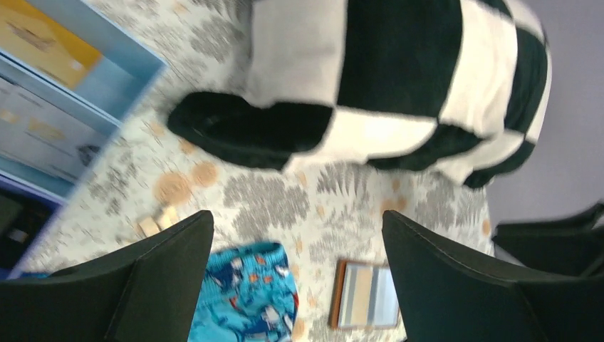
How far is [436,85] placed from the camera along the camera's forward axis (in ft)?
1.134

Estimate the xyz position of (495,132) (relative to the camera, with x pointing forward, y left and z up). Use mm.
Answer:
(433, -274, 60)

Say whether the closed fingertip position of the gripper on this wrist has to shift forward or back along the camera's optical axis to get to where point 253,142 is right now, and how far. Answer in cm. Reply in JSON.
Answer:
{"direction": "forward", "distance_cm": 17.4}

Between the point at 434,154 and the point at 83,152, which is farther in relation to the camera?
the point at 434,154

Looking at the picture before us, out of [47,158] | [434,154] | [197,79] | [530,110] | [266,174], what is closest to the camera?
[47,158]

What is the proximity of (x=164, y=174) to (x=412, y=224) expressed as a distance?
11.88 inches

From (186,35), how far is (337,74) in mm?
201

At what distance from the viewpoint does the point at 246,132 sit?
12.74 inches

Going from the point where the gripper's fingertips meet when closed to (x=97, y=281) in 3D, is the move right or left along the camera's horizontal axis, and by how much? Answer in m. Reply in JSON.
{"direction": "left", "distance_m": 0.042}

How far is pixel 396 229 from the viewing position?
0.425 feet

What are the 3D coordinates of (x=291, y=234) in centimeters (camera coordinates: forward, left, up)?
(43.4, 1.7, -8.5)

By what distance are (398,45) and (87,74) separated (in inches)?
12.38

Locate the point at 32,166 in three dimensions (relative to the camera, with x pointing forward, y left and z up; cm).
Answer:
(27.2, 24.4, 0.7)

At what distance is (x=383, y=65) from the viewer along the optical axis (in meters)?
0.306

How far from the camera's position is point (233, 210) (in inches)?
15.25

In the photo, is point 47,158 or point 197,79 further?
point 197,79

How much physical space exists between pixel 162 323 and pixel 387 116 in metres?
0.288

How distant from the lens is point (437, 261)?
9.0 centimetres

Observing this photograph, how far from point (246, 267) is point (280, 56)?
0.247 metres

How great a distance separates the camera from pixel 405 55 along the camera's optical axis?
315mm

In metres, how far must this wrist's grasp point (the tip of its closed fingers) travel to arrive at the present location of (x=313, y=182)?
0.314

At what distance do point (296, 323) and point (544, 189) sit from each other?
677mm

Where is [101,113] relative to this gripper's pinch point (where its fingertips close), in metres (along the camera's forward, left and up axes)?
(0.109, 0.170, 0.070)

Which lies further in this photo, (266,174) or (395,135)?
(266,174)

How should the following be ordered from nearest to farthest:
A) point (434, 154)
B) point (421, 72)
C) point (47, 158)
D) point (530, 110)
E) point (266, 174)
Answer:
1. point (47, 158)
2. point (421, 72)
3. point (266, 174)
4. point (434, 154)
5. point (530, 110)

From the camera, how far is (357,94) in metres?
0.303

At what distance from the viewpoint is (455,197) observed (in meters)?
0.684
